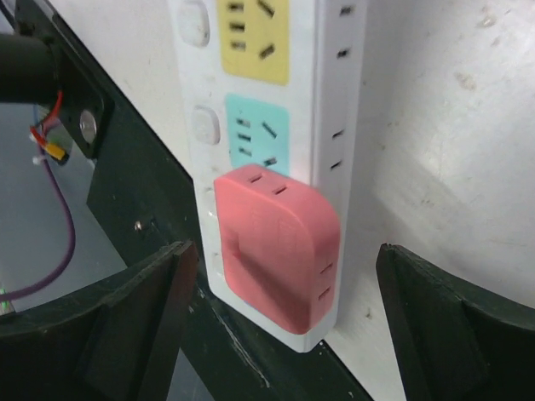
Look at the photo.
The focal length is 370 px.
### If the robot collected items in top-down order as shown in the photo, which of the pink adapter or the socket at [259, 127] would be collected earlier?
the socket

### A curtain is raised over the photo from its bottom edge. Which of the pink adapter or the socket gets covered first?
the pink adapter

